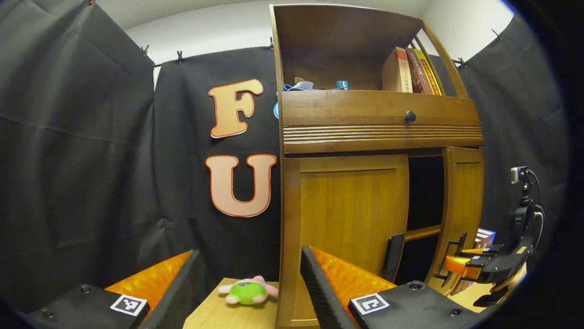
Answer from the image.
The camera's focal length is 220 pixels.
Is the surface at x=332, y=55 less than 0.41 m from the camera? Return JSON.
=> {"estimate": false}
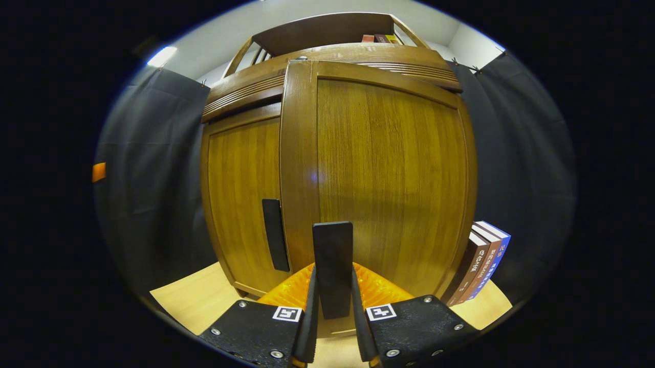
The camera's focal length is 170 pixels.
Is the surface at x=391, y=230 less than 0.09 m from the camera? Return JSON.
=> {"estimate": false}
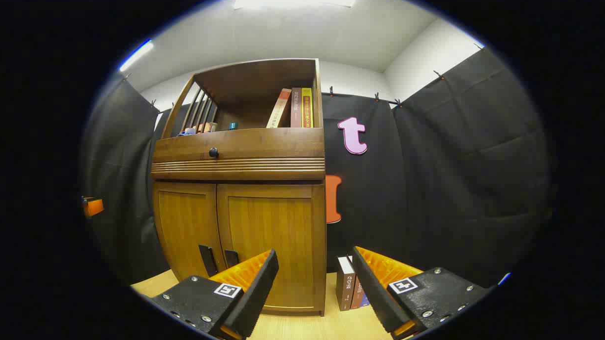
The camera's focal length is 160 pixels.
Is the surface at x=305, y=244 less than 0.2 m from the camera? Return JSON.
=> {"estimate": false}
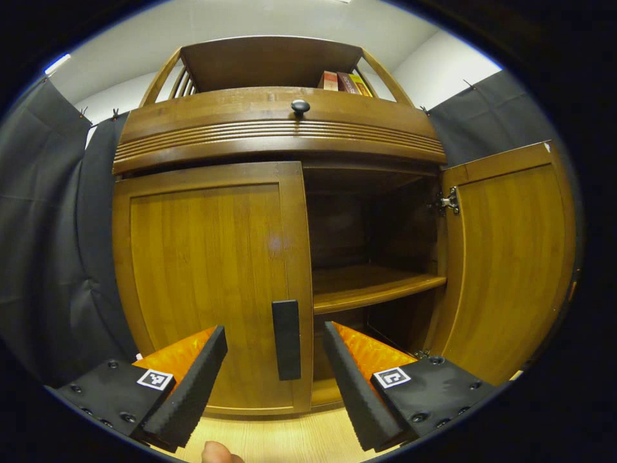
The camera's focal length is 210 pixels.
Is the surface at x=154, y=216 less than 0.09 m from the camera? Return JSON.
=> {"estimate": false}
